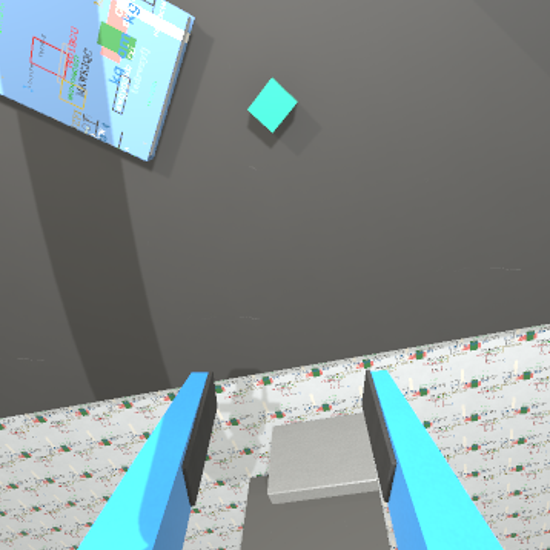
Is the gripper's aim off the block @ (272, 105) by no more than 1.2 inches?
Nope

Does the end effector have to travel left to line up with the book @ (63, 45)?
Yep

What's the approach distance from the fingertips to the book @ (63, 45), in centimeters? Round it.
24

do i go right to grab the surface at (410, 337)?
Yep

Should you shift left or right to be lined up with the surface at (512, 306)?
right

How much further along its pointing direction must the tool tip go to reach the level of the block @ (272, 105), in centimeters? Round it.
24

